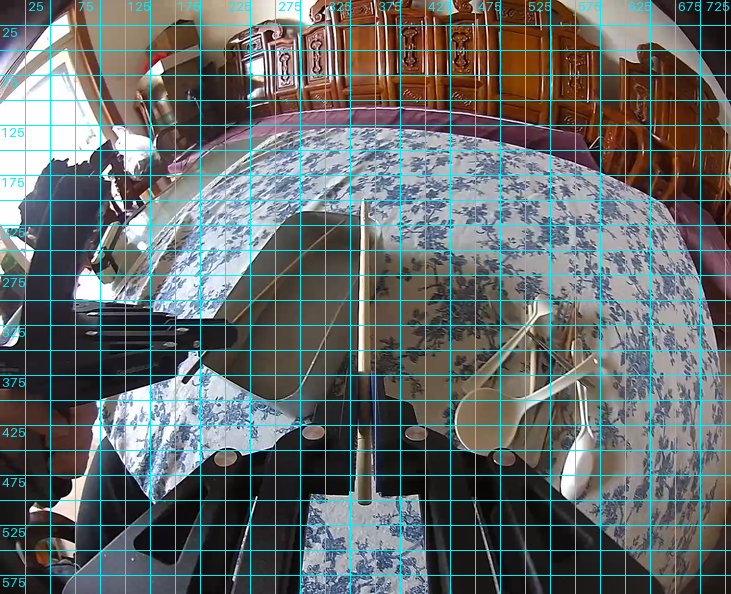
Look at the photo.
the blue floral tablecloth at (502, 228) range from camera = 0.327m.
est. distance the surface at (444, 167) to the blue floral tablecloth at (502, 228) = 0.179m.
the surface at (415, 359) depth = 0.250m.
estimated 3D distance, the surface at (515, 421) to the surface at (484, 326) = 0.099m.
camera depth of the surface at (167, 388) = 0.269m.
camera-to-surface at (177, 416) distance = 0.247m.
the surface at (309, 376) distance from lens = 0.199m.
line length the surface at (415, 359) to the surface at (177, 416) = 0.266m.
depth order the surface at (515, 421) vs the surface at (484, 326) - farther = The surface at (484, 326).
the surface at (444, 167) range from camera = 0.431m.
